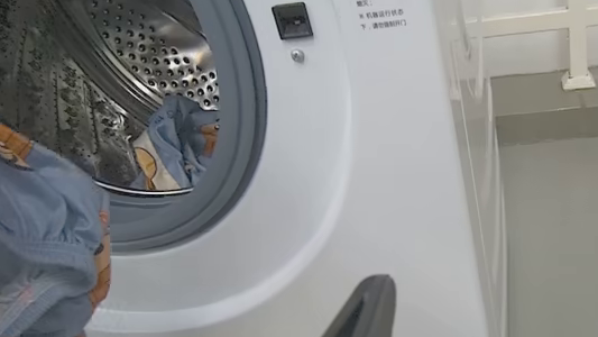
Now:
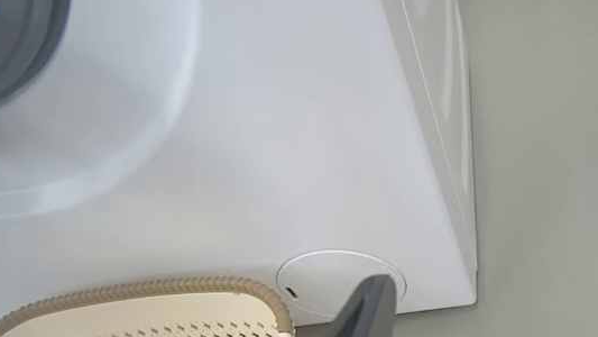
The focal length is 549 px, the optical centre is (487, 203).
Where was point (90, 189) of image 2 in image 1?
[218, 312]
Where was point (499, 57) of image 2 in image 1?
[534, 232]
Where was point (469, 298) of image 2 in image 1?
out of view
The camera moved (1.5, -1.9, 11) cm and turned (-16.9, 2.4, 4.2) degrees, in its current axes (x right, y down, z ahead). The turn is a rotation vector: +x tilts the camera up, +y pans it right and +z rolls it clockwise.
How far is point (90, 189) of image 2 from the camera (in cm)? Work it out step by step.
In image 1: (218, 312)
Lens distortion: too large to triangulate
Estimated depth ≈ 35.9 cm
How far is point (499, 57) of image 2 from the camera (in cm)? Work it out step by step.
In image 1: (534, 232)
Lens distortion: small
Corrected for the turn = (534, 232) rotated by (16.9, -2.4, -4.2) degrees = (508, 65)
Parallax in x = 508 - 499 = 9 px, too small to triangulate
Estimated depth ≈ 73.3 cm
